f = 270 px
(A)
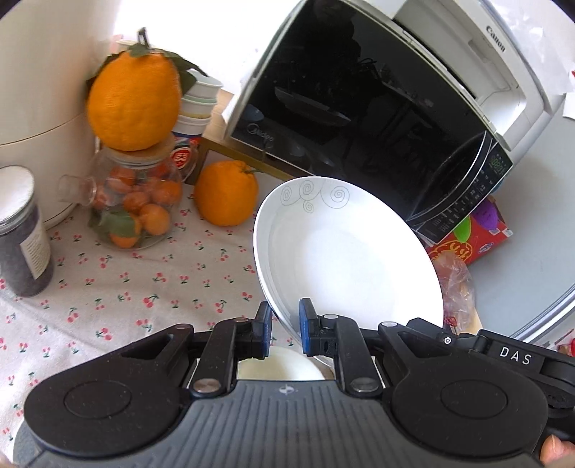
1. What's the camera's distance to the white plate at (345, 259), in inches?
9
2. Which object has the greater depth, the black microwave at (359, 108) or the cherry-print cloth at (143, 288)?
black microwave
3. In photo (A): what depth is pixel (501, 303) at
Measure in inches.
24
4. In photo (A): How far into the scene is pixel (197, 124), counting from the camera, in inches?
12
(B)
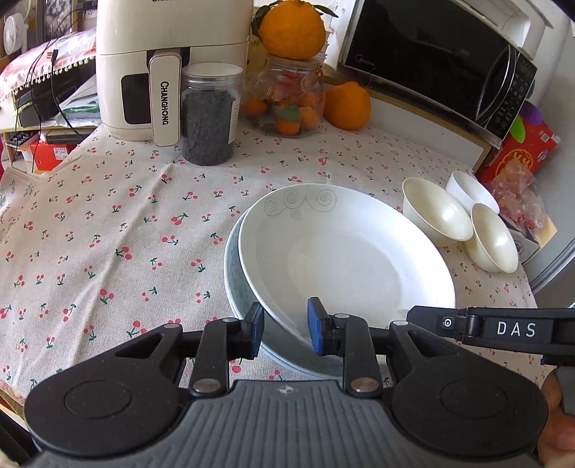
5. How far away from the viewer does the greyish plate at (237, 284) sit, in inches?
6
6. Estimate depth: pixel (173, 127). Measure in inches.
11
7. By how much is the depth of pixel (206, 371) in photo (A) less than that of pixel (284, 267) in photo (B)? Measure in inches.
5
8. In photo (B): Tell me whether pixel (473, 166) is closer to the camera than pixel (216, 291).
no
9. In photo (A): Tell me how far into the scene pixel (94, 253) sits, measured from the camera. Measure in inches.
10
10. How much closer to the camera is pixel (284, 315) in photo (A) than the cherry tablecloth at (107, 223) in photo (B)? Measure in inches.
4
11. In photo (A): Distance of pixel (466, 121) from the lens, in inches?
12
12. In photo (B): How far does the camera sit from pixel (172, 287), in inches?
8
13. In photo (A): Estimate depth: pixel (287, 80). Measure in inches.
11
